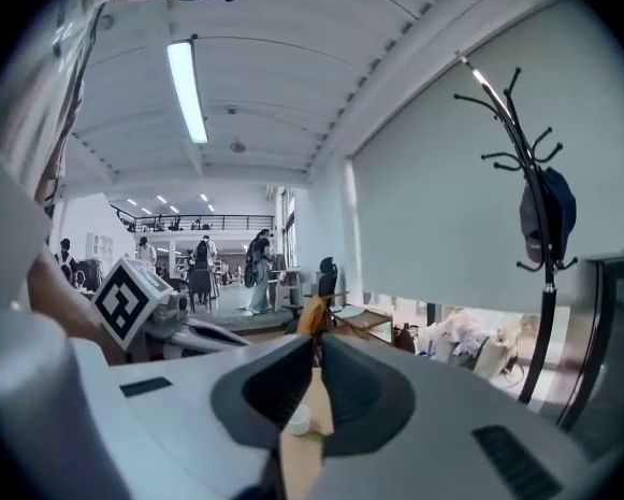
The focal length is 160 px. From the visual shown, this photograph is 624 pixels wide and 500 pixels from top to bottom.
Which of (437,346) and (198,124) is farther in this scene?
(198,124)

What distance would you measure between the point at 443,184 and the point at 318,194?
75.89 inches

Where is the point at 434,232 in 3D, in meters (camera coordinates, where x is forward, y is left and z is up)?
(1.037, -0.925, 0.136)

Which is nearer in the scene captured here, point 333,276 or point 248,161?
point 333,276

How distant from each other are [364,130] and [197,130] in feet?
6.03

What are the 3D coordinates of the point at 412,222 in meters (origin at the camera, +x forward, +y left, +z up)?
(1.222, -0.855, 0.243)

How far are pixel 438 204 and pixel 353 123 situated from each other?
135.8 cm

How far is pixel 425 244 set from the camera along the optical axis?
1.11 m

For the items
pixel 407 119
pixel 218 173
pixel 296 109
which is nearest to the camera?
pixel 407 119

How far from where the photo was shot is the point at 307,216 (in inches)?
122.33

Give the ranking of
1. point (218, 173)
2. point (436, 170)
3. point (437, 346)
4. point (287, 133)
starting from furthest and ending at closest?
point (218, 173)
point (287, 133)
point (436, 170)
point (437, 346)

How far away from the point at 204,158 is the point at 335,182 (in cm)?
217.9

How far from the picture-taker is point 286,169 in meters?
2.86

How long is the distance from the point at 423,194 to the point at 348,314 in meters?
1.17

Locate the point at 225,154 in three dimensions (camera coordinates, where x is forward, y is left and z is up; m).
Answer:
(2.222, 1.400, 1.529)

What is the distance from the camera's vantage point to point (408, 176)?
1.23 meters

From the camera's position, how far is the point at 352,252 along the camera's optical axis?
1928 mm

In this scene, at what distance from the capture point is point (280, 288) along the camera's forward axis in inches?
121.49

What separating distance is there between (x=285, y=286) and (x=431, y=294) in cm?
252.6

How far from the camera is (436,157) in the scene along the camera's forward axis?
952 mm

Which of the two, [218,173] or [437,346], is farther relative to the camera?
[218,173]

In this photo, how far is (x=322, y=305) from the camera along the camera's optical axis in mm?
1144

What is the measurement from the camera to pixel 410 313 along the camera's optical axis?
62.05 inches
